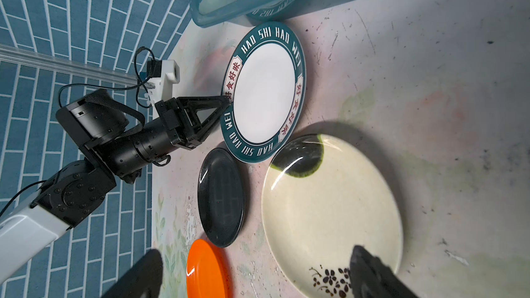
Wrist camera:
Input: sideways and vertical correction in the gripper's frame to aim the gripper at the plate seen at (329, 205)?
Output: Right: 8.1 cm, down: 6.6 cm.
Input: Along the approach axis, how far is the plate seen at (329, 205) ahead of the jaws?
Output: 9.9 cm.
